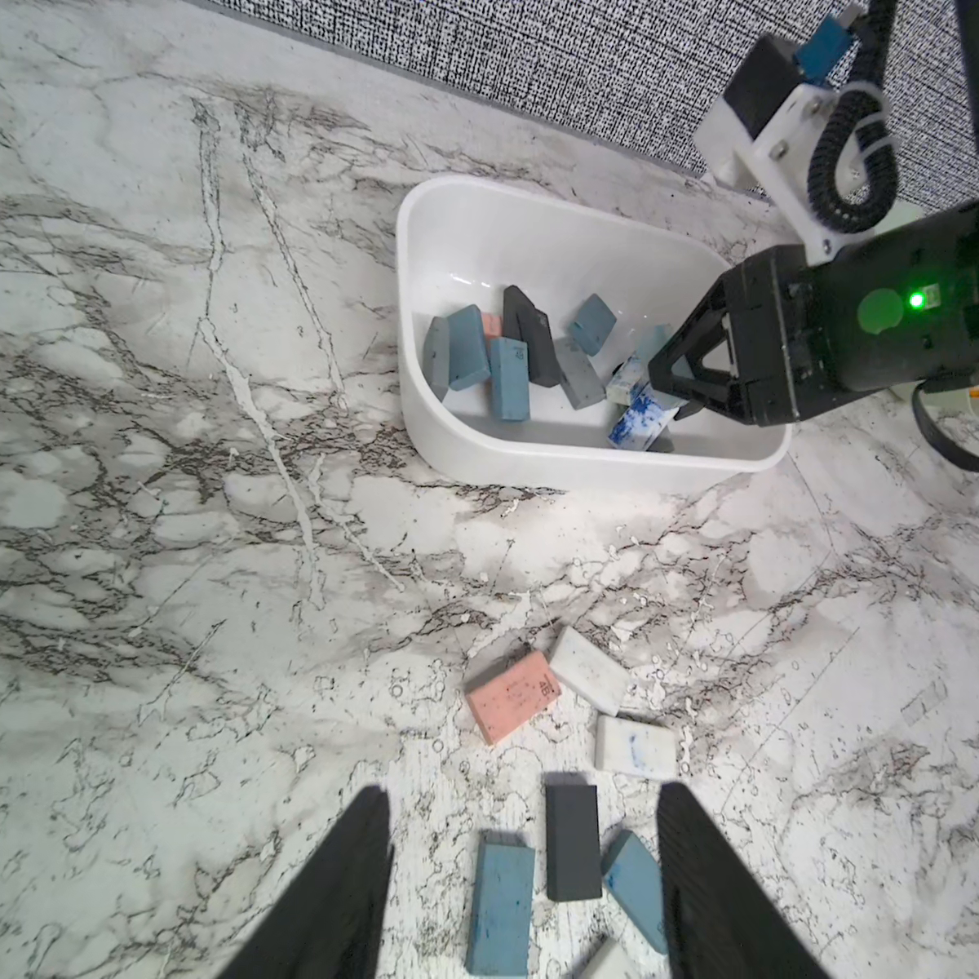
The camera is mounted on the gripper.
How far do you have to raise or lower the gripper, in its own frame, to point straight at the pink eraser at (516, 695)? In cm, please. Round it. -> You'd move 11 centimetres down.
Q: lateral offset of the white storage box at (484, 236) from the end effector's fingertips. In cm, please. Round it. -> About 2 centimetres to the left, I think.
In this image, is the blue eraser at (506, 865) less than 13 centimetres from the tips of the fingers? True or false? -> false
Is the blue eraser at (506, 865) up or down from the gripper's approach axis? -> Shift down.
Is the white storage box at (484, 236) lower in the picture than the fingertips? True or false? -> False.
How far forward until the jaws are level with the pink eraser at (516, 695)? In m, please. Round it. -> That'd be 0.13 metres.
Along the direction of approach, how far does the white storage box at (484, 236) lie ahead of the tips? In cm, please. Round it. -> 30 centimetres from the fingertips.
